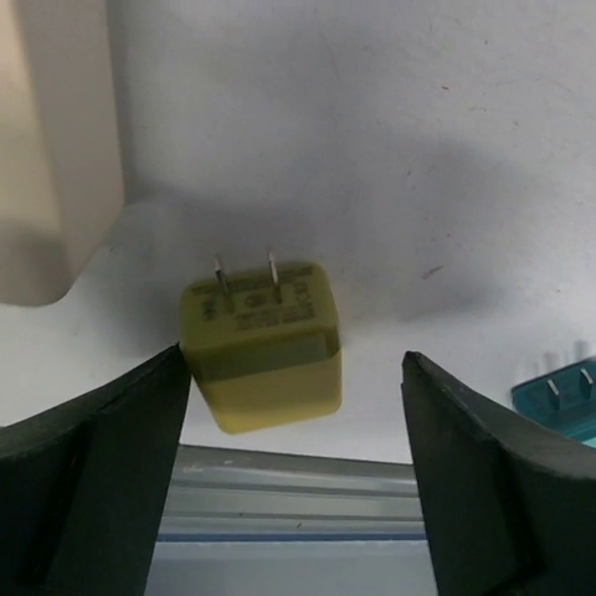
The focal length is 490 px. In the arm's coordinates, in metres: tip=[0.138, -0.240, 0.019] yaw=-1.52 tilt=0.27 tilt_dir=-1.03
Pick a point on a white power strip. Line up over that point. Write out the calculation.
White power strip: pixel (20, 186)
Going straight down, the gripper lands at: (295, 358)
Gap right in the image ~ -0.045 m
Gap up in the image ~ 0.077 m
Image right, in the arm's axes = (cos(yaw), sin(yaw)) = (cos(-1.52), sin(-1.52)) = (0.051, -0.999)
Image up, in the arm's axes = (-sin(yaw), cos(yaw)) = (0.999, 0.051)
Move = gap right * image right + gap up * image up = -0.045 * (0.051, -0.999) + 0.077 * (0.999, 0.051) = (0.075, 0.049) m
New position = tip + move = (0.138, -0.240) + (0.075, 0.049) = (0.213, -0.191) m
Distance to move = sqrt(0.075**2 + 0.049**2) = 0.090 m
Lined up to begin with (within 0.02 m)? 0.090 >= 0.02, so no
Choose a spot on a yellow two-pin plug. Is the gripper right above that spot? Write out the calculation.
Yellow two-pin plug: pixel (261, 342)
Going straight down, the gripper lands at: (295, 358)
Gap right in the image ~ -0.011 m
Gap up in the image ~ 0.024 m
Image right, in the arm's axes = (cos(yaw), sin(yaw)) = (cos(-1.52), sin(-1.52)) = (0.051, -0.999)
Image up, in the arm's axes = (-sin(yaw), cos(yaw)) = (0.999, 0.051)
Move = gap right * image right + gap up * image up = -0.011 * (0.051, -0.999) + 0.024 * (0.999, 0.051) = (0.023, 0.012) m
New position = tip + move = (0.138, -0.240) + (0.023, 0.012) = (0.161, -0.228) m
Distance to move = sqrt(0.023**2 + 0.012**2) = 0.026 m
Lined up (within 0.02 m)? 0.026 >= 0.02, so no
